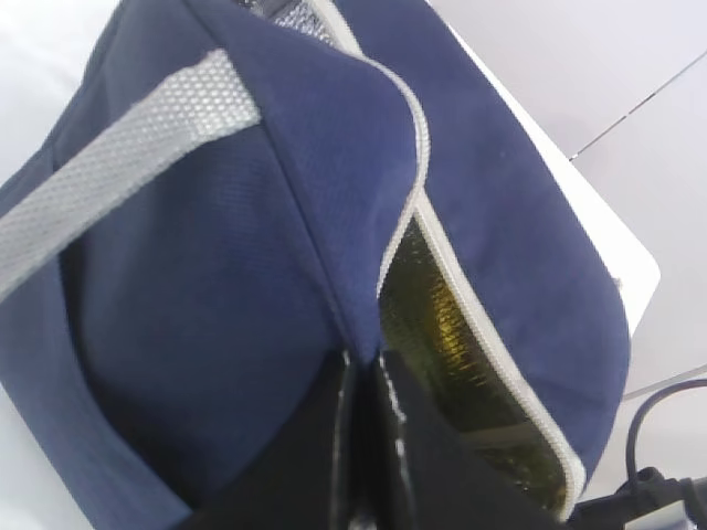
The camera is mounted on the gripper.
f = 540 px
Tell me the distance from the viewpoint to the grey webbing handle @ x=123, y=155. A rough figure will do. Say it as you would aloud. eleven centimetres
Is the surface at x=158, y=299 nearer than 10 centimetres to the camera or not? no
Tell me the distance from the viewpoint to the surface at x=168, y=129. A rough figure will do. Say it as you would aloud. ten centimetres
7 centimetres: is the surface at x=267, y=374 farther than that from the camera? yes
At what distance from the camera does the surface at x=636, y=65 appear? A rough figure will do. Say it as you would aloud. eighty-four centimetres
What is the true 3D distance from the surface at x=168, y=129 to the surface at x=636, y=65? A rough figure will do. Say it as you would aloud. ninety-one centimetres
Tell me the distance between the camera and the surface at x=23, y=507. A rough figure will do. Say it as you would aloud. twenty-five centimetres
